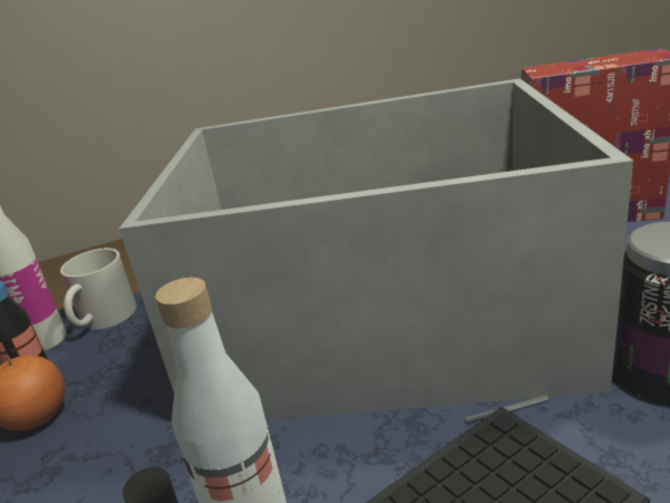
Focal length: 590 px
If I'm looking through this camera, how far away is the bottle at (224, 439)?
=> 36cm.
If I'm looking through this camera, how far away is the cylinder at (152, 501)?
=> 45cm.
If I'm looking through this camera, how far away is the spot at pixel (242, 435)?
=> 37cm.
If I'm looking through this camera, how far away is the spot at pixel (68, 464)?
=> 55cm.
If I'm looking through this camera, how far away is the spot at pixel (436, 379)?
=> 54cm.
